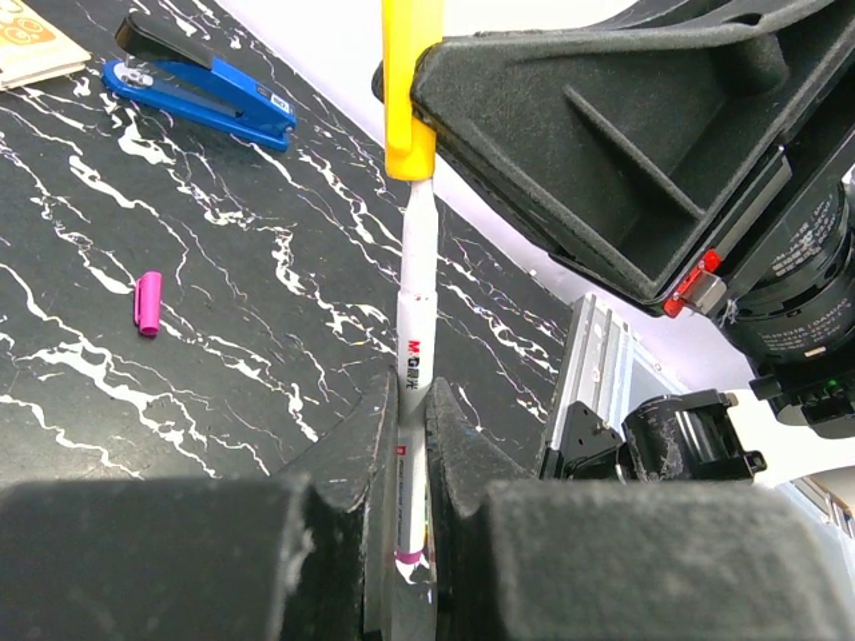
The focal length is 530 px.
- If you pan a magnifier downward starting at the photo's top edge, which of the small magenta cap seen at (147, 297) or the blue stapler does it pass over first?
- the blue stapler
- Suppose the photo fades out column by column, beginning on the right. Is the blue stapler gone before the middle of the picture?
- no
